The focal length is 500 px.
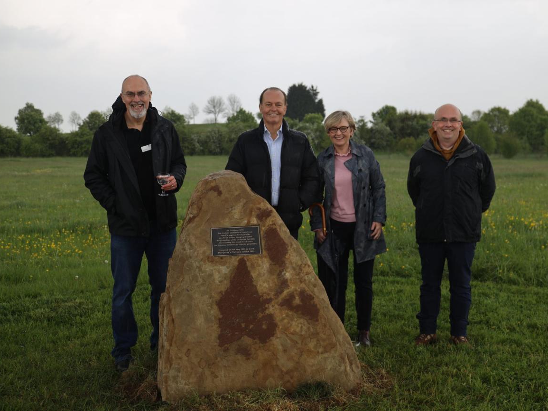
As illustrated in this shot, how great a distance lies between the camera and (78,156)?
220ft

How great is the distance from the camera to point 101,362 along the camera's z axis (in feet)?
19.0

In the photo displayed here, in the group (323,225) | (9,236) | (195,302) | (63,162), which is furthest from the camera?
(63,162)

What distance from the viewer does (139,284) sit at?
8.78 m

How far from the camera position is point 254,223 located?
16.4 ft

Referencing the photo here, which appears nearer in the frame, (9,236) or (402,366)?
(402,366)

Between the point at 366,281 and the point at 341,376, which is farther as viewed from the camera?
the point at 366,281

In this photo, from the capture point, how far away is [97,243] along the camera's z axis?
11.5 m

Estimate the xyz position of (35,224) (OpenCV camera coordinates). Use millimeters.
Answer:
(-6416, 504, 13486)

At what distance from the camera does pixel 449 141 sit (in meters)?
5.81

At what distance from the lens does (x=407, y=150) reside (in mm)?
59858

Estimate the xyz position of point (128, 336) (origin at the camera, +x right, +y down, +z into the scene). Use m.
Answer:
(-1.60, 1.44, 5.51)

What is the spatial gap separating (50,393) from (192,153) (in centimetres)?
6539

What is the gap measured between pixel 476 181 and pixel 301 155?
6.95ft

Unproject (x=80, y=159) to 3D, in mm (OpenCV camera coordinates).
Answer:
(-23053, -5468, 59820)

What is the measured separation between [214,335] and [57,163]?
164ft

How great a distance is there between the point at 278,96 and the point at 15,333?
15.4 feet

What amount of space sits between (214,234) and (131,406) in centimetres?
184

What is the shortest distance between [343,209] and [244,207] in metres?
1.42

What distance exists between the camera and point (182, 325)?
4787 mm

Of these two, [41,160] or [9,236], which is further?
[41,160]

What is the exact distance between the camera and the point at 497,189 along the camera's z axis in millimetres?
21473

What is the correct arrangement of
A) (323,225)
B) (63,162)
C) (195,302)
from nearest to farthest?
(195,302) < (323,225) < (63,162)
